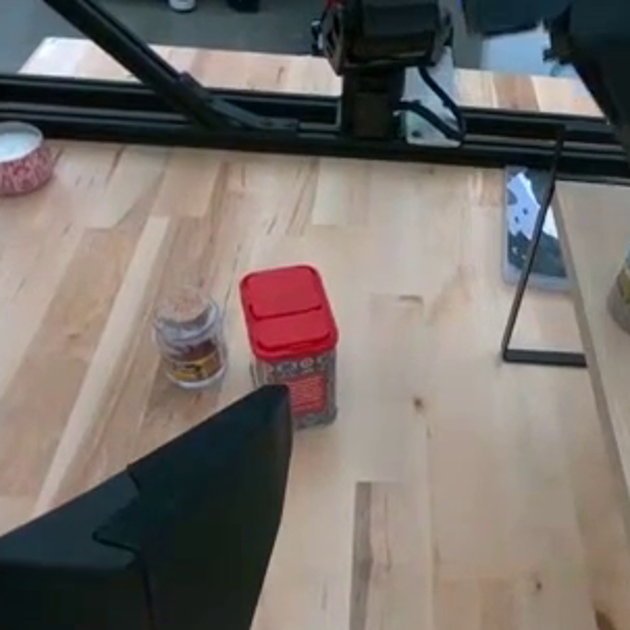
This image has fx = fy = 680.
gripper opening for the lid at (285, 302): 4.5 centimeters
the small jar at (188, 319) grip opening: 3.8 centimeters
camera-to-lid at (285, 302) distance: 38.6 centimeters
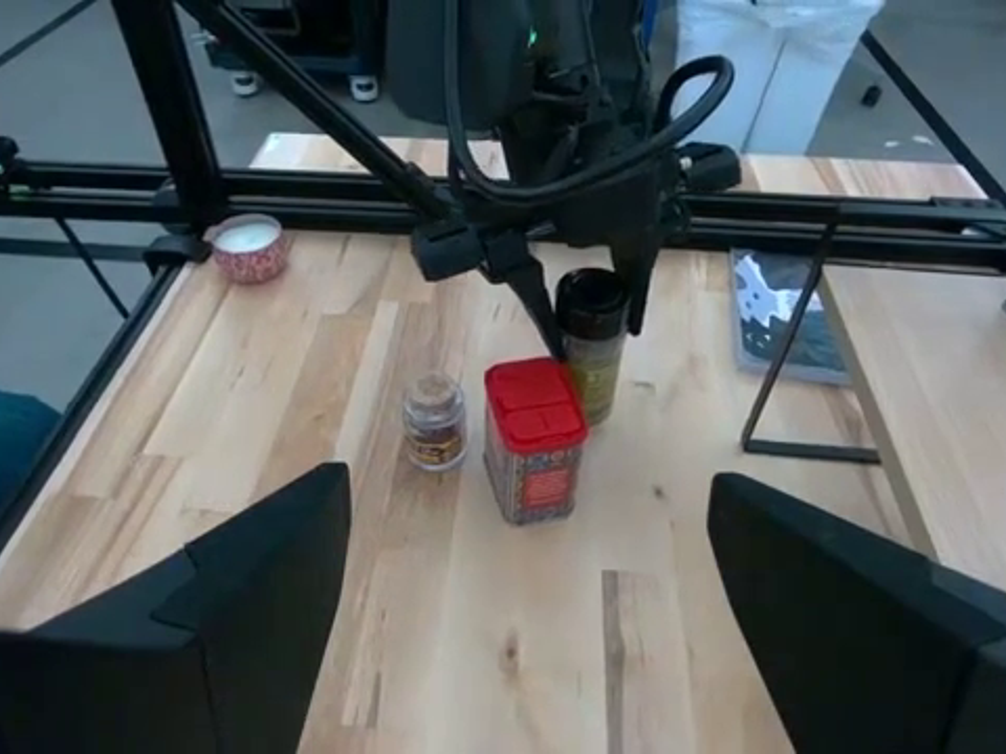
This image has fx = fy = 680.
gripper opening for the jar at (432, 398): 3.7 centimeters
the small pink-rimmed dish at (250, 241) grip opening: 6.2 centimeters
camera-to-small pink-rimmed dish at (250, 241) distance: 57.6 centimeters
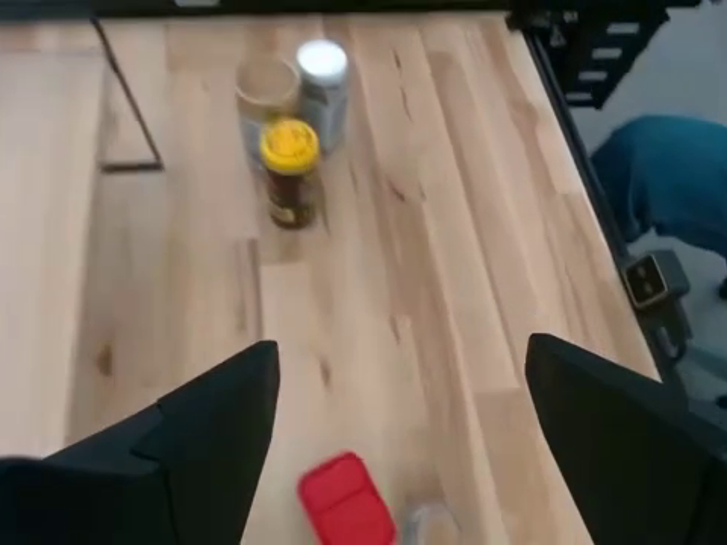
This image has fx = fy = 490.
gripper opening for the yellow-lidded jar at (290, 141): 3.9 centimeters
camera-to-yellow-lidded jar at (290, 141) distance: 40.4 centimeters
